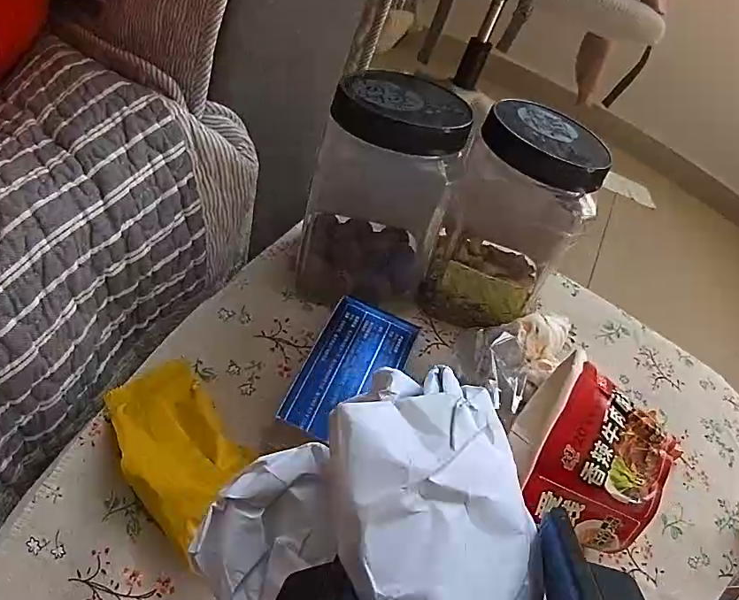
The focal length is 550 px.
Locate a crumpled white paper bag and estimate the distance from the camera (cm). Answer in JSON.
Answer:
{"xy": [436, 516], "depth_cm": 9.3}

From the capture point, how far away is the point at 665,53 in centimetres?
136.0

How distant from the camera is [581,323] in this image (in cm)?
45.9

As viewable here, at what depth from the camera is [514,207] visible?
35.7cm

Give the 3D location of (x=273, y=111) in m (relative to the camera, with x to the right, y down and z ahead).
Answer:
(-0.078, -0.148, 0.407)

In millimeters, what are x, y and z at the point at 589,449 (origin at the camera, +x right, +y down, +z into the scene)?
(117, 78, 267)

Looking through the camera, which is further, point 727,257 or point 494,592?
point 727,257

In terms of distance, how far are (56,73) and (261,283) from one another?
0.722 feet

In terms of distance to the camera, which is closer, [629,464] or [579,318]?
[629,464]

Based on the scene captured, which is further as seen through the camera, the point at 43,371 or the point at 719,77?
the point at 719,77

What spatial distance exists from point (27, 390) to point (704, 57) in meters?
1.747

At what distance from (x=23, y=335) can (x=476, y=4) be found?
1.727m

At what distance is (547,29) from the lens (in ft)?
4.980

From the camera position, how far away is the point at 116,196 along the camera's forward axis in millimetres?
286

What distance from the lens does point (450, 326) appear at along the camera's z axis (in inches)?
16.54

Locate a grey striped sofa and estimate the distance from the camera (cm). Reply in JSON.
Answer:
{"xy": [11, 250], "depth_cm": 23.5}

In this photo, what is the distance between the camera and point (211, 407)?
1.005 ft

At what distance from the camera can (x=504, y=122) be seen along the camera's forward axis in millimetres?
338

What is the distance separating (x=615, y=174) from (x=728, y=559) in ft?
4.244
